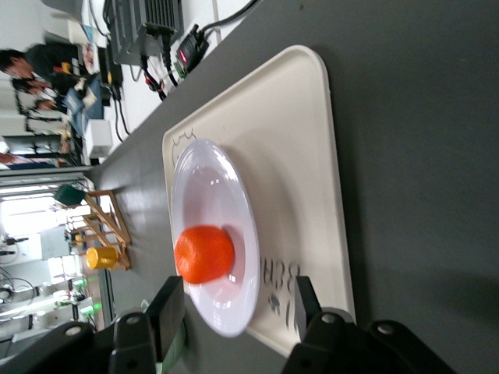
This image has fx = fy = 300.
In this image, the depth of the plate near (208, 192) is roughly 0.408 meters.
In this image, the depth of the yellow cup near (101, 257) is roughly 0.925 meters.
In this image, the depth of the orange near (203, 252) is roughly 0.334 meters.
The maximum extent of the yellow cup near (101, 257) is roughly 0.095 meters.
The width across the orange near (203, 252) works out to 0.069 meters.
